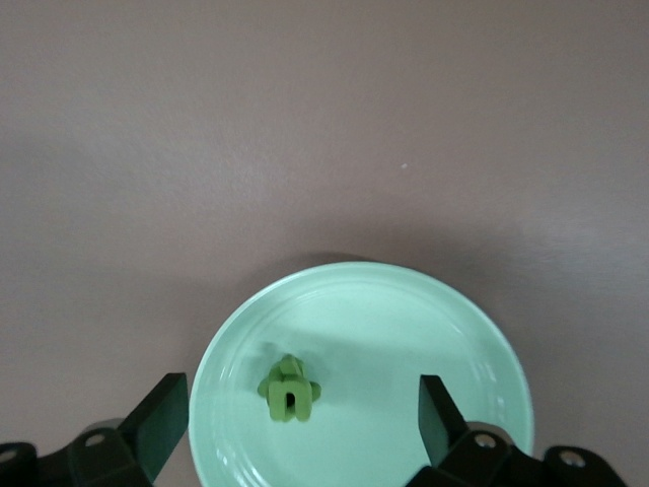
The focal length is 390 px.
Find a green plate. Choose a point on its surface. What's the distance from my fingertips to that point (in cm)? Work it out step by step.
Where the fingertips would meet: pixel (303, 396), depth ~ 16.4 cm
Green plate: pixel (368, 325), depth ~ 24.4 cm
Forward = object depth - fingertip depth = 24.4 - 16.4 = 8.0 cm
Right of the fingertips ~ 3.6 cm
Down from the fingertips ~ -1.4 cm
Distance = sqrt(forward**2 + right**2 + down**2) = sqrt(8.0**2 + 3.6**2 + (-1.4)**2) = 8.9 cm
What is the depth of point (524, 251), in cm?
24.2
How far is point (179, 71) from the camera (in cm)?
23.9
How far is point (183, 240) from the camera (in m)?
0.249
